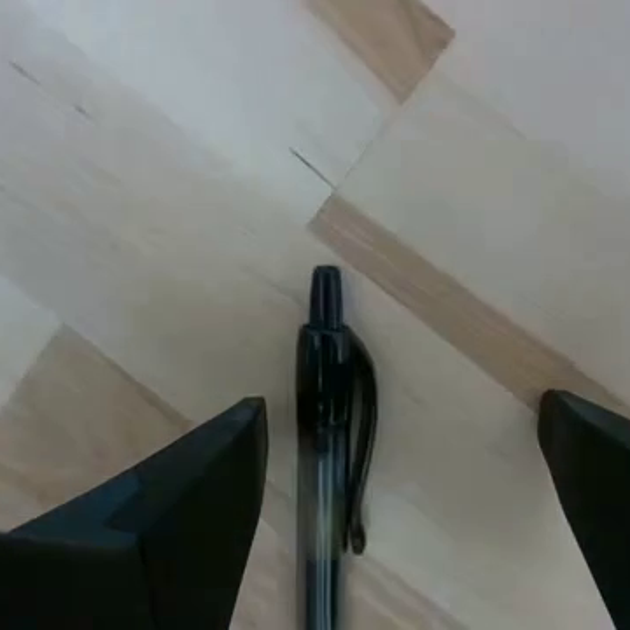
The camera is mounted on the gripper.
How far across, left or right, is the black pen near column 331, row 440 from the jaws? 0.014 metres left, approximately.
